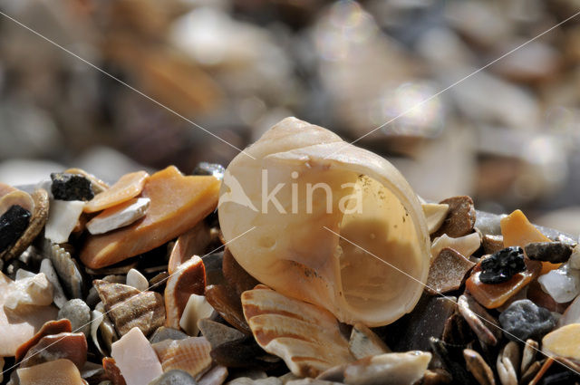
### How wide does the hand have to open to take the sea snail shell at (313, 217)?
Around 15 millimetres, I'd say.

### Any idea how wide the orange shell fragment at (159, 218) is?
Best guess: 6 millimetres.

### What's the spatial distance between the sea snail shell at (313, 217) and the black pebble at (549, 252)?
About 16 millimetres.

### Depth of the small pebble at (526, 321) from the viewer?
70 millimetres or so.

